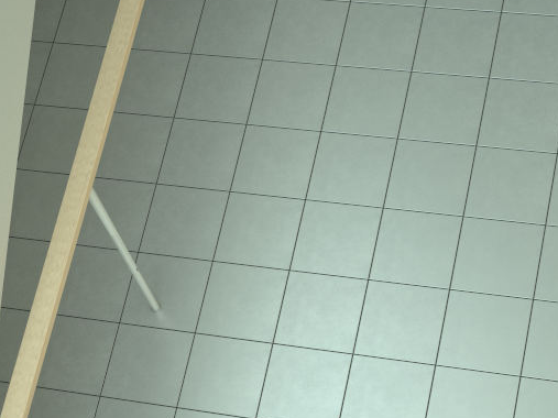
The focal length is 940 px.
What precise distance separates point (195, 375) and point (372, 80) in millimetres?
1482

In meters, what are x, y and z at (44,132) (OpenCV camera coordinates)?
(-1.02, -0.30, 4.48)

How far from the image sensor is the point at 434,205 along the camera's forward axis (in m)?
3.98

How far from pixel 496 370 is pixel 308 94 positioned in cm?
149

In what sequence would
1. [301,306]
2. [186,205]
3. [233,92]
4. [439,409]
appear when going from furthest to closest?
[233,92] → [186,205] → [301,306] → [439,409]

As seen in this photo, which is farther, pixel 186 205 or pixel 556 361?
pixel 186 205

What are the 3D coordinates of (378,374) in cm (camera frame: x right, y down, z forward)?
(38, 60, 361)

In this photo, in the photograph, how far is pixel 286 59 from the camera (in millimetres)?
4484

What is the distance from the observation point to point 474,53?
14.3 ft

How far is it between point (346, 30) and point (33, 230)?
158cm

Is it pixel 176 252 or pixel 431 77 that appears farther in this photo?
pixel 431 77

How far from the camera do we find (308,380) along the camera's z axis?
143 inches

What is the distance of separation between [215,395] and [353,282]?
0.71 metres

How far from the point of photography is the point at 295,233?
4.01 meters

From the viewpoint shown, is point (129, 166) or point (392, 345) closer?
point (392, 345)

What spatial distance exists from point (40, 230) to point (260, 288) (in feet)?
3.30

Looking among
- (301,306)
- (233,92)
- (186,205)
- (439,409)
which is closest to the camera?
(439,409)

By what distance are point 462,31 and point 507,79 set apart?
308 mm

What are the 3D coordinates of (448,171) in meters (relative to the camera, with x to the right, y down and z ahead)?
(0.68, -0.14, 4.06)

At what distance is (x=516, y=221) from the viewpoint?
3.89m

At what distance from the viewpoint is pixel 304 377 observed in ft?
12.0

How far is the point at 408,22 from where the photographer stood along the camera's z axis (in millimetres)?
4488

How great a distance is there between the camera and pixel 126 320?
3.91 meters
